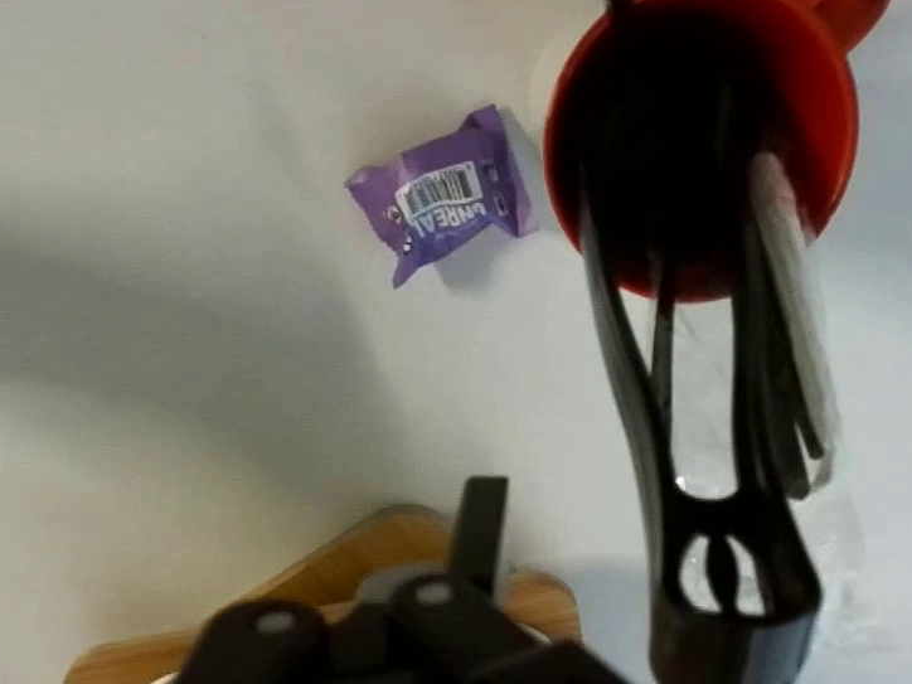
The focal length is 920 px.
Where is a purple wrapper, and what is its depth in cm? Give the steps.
Pixel: (446, 190)
Endpoints: (375, 231), (515, 165)
Apparent size = sqrt((515 - 375)**2 + (231 - 165)**2) = 155 px
True size ~ 5.8 cm
Depth = focal length * true size / apparent size = 920 * 5.8 / 155 = 34.4 cm
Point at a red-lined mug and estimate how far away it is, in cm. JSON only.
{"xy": [804, 10], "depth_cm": 23.5}
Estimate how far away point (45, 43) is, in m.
0.317
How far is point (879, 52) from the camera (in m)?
0.353
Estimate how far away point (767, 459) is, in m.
0.168
